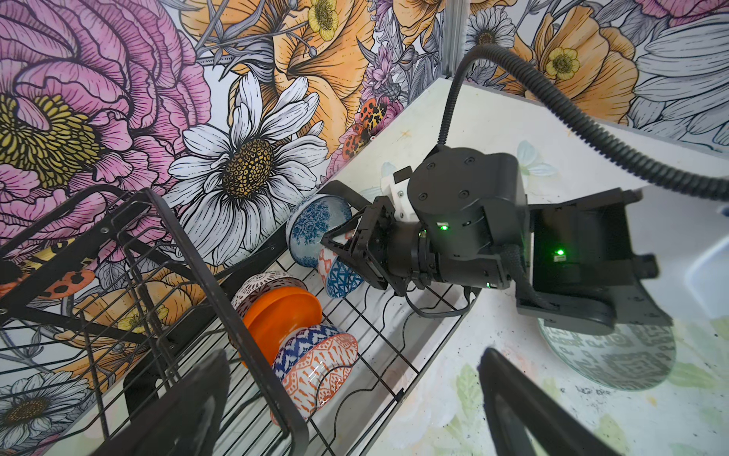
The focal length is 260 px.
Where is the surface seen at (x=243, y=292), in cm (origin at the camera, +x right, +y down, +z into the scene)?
(-13.9, 8.5, 32.0)

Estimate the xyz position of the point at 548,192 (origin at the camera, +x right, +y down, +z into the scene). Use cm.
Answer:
(32.3, -4.2, 42.7)

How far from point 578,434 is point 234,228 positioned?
1.603 feet

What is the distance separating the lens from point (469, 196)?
154 mm

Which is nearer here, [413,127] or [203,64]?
[203,64]

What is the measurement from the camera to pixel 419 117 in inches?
23.38

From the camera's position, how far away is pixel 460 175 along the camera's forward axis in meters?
0.165

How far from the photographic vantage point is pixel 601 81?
498 millimetres

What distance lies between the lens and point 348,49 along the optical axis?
1.499ft

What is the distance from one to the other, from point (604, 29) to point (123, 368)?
3.304 ft

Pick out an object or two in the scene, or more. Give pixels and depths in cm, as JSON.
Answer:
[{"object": "zigzag-patterned bowl", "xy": [319, 371], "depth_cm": 28.7}, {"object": "orange-diamond bowl", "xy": [339, 272], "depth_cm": 36.1}, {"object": "white-blue floral bowl", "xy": [315, 229], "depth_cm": 44.8}, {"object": "plain orange bowl", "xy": [282, 315], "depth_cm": 33.2}]

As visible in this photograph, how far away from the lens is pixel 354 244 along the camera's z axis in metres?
0.252

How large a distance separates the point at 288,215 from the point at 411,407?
384 millimetres

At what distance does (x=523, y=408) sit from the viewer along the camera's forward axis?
0.075 meters

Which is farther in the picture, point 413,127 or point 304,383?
point 413,127

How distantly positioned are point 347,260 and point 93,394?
512mm

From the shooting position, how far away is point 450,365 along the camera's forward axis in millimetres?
331

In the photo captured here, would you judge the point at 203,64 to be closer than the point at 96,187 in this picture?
No
